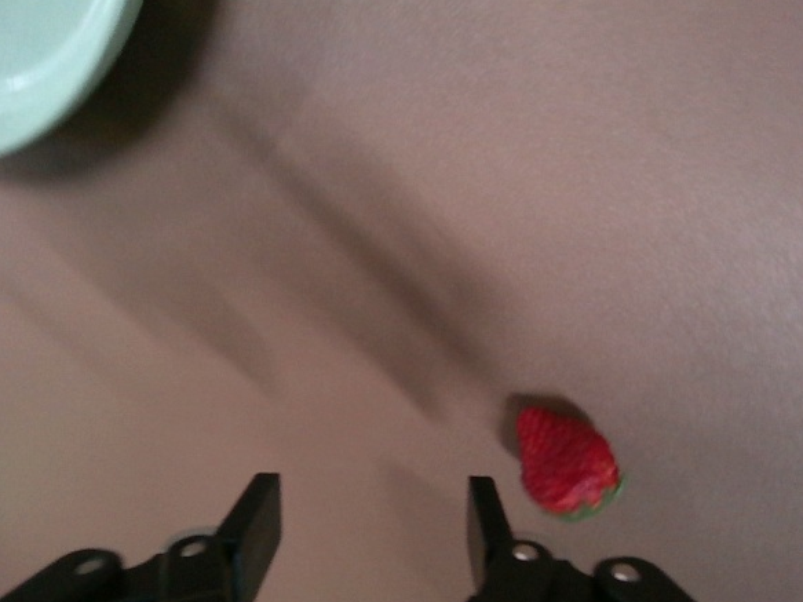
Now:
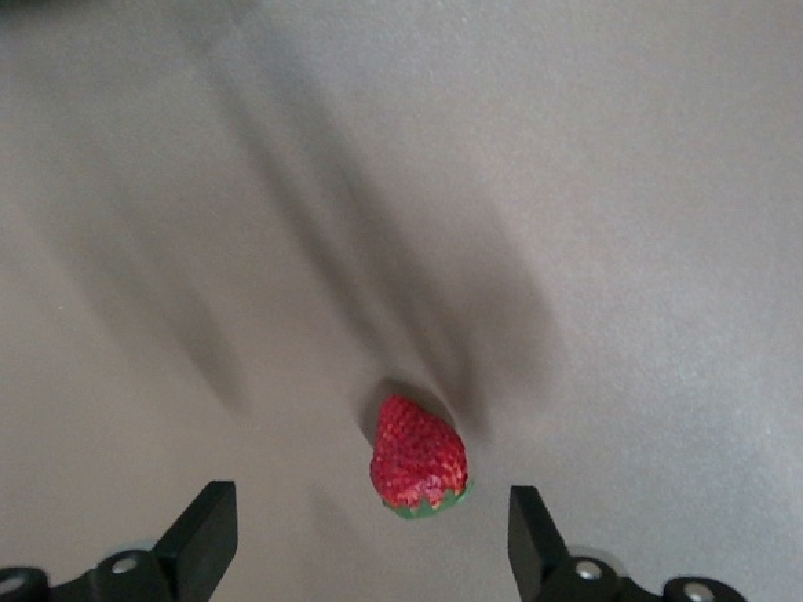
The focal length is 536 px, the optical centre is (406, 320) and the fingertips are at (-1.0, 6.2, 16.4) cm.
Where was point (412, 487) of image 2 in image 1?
[570, 492]
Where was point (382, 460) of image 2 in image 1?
[535, 473]
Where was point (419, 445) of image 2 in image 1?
[565, 452]
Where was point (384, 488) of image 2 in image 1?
[543, 498]
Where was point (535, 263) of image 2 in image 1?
[633, 251]
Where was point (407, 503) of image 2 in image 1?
[568, 508]
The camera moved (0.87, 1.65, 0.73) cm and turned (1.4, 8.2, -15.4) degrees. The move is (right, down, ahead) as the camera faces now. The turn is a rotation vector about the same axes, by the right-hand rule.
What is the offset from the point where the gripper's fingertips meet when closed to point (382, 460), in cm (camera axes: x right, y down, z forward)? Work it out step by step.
Same point in image 1: (535, 473)
Lens distortion: small
Corrected for the turn = (535, 473) rotated by (-1.4, -8.2, 15.4) degrees = (412, 503)
Disparity in y = 503 - 460 = 43 px
Pixels from centre = 503 - 320 = 183 px
Depth = (focal length * move down - pixels from centre * move ahead) / disparity = (536 * 1.65 - 183 * 0.73) / 43 = (884.4 - 133.59) / 43 = 750.81 / 43 = 17.5 cm
Right of the camera = (x - centre x) * depth / focal length = (382 - 406) * 17.5 / 536 = -0.8 cm
Down from the camera = (y - centre y) * depth / focal length = (460 - 320) * 17.5 / 536 = 4.6 cm
Offset = (right, down, depth) - fingertips = (-0.8, 4.6, 17.5) - (-1.0, 6.2, 16.4) = (0.2, -1.6, 1.1) cm
Between the fingers? maybe
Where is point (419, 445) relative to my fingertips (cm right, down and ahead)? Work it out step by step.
Same point in image 1: (565, 452)
Lens distortion: small
Corrected for the turn = (565, 452) rotated by (-1.4, -8.2, 15.4) degrees = (445, 489)
Disparity in y = 489 - 445 = 44 px
Pixels from centre = 489 - 320 = 169 px
Depth = (focal length * move down - pixels from centre * move ahead) / disparity = (536 * 1.65 - 169 * 0.73) / 44 = (884.4 - 123.37) / 44 = 761.03 / 44 = 17.3 cm
Right of the camera = (x - centre x) * depth / focal length = (419 - 406) * 17.3 / 536 = 0.4 cm
Down from the camera = (y - centre y) * depth / focal length = (445 - 320) * 17.3 / 536 = 4.0 cm
Offset = (right, down, depth) - fingertips = (0.4, 4.0, 17.3) - (-1.0, 6.2, 16.4) = (1.4, -2.2, 0.9) cm
Between the fingers? no
